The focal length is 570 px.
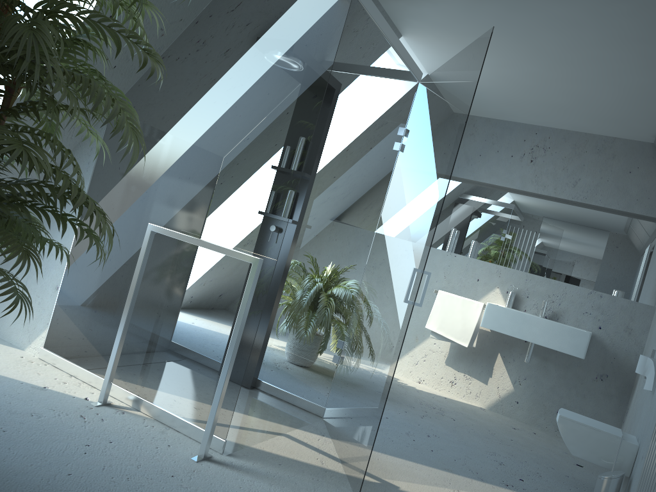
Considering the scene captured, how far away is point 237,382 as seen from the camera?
96.6 inches

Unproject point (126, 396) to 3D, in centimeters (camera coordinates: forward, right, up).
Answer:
(270, -96, -72)

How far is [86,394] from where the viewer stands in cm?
267

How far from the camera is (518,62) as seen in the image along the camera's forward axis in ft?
12.4

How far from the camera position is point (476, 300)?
503 centimetres

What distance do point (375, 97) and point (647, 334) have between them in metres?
2.91

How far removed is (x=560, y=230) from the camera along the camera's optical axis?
492 cm

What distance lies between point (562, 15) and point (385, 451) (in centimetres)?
251

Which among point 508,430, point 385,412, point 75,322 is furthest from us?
point 508,430

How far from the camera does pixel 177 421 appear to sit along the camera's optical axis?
2557 mm

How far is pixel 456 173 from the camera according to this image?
5244mm

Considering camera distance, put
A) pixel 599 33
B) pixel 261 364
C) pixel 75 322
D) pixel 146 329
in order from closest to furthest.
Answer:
pixel 146 329, pixel 75 322, pixel 599 33, pixel 261 364

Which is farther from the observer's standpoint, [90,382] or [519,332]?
[519,332]

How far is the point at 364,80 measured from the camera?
3491 millimetres

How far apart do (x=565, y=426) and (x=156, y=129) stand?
9.30 ft

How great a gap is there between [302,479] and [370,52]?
2728mm

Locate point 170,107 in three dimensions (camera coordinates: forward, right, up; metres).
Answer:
(2.80, -0.78, 0.68)

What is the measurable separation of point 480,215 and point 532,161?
65 centimetres

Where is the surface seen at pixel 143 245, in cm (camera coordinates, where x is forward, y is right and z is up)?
(260, -84, 0)

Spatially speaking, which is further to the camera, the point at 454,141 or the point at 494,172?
the point at 494,172

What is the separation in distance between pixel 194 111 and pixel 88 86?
3.85ft

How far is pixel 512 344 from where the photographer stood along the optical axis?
16.0 ft

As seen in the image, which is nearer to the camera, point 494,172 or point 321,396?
point 321,396
